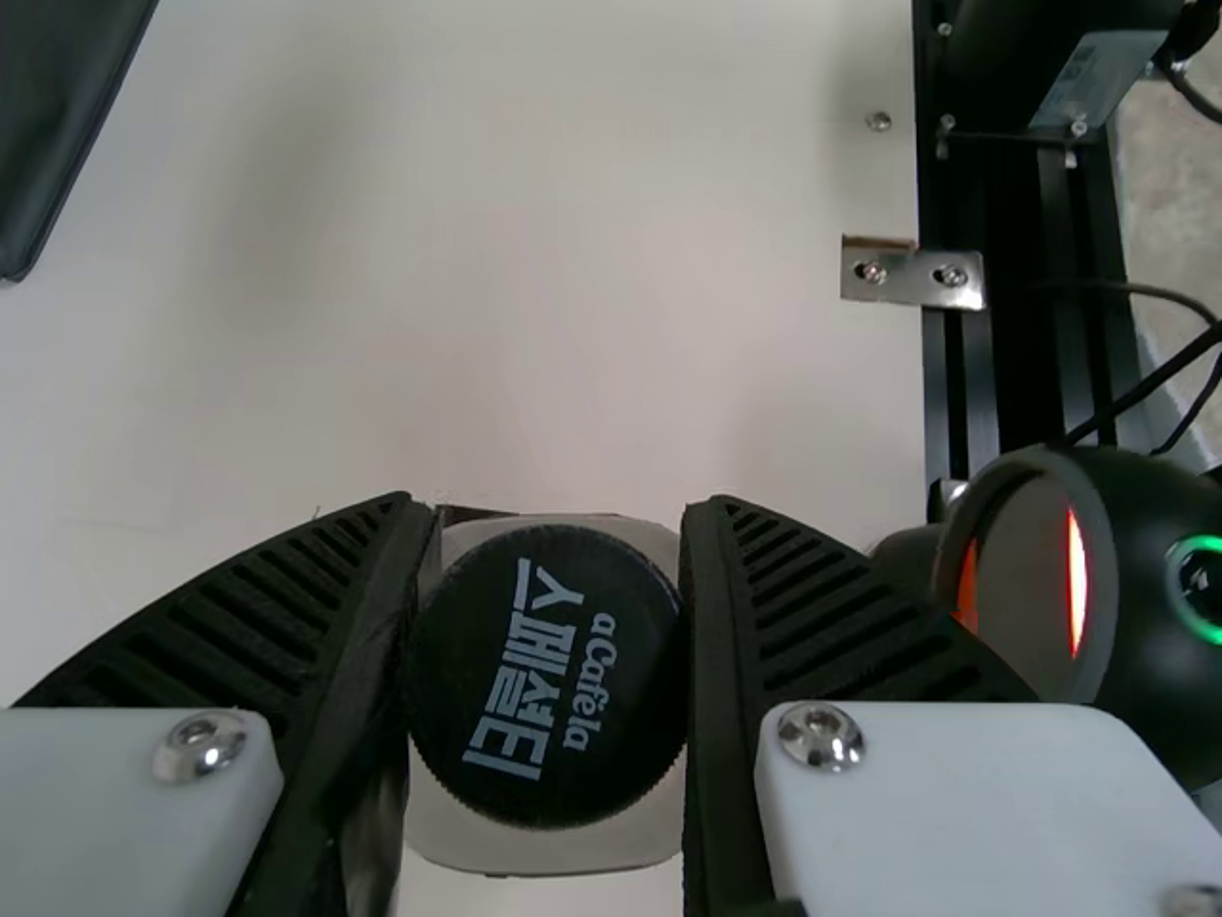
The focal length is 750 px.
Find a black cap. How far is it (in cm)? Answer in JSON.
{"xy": [548, 640], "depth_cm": 9.9}
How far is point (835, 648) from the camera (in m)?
0.086
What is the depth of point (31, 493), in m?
0.357
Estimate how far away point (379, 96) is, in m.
0.434
